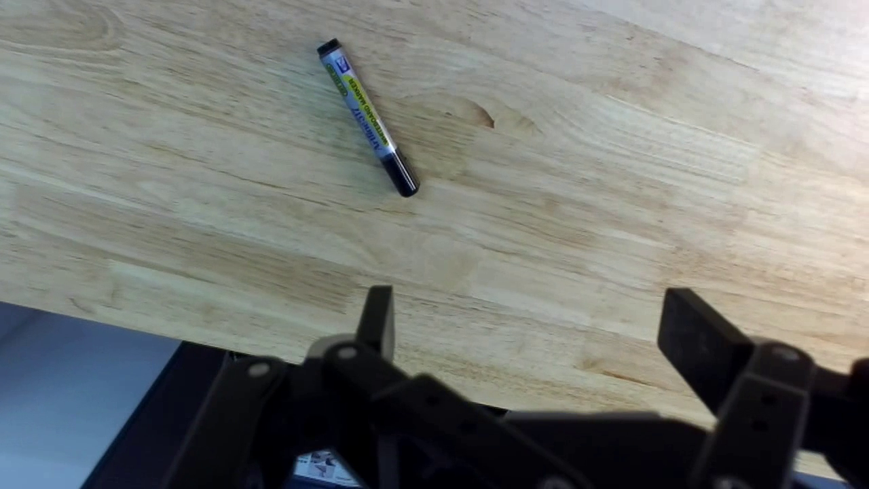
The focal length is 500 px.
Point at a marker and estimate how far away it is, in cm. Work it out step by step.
Pixel: (369, 116)
Edge pixels: (325, 42), (412, 196)
Span in the image = √((412 - 325)² + (196 - 42)²) = 177 px
Real span ≈ 12.8 cm
Distance from the camera = focal length · real span / span in the image = 500 · 12.8 / 177 = 36.2 cm
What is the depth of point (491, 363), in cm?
49.7
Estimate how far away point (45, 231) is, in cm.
41.9
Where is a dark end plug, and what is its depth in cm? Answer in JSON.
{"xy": [329, 47], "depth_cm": 35.1}
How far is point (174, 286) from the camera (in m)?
0.446
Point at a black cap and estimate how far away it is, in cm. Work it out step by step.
Pixel: (401, 174)
Edge pixels: (390, 154), (414, 194)
Span in the image = √((414 - 390)² + (194 - 154)²) = 47 px
Real span ≈ 3.7 cm
Distance from the camera = focal length · real span / span in the image = 500 · 3.7 / 47 = 39.4 cm
